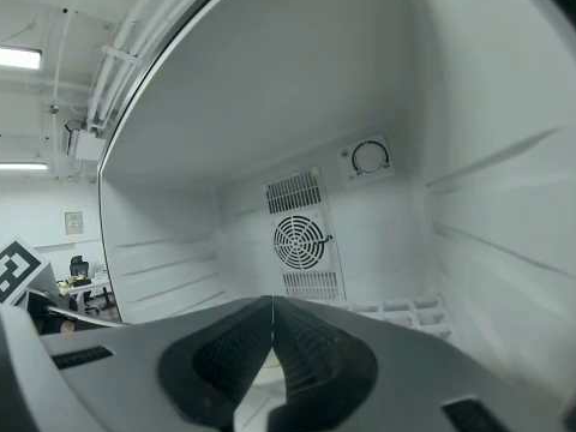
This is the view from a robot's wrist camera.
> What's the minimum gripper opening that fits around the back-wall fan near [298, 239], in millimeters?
roughly 83 mm
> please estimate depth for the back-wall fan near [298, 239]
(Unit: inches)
roughly 10.2 in
